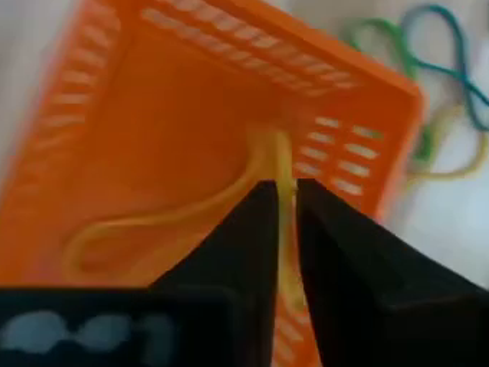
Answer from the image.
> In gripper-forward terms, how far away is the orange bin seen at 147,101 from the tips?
Approximately 76 millimeters
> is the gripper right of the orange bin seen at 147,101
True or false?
True
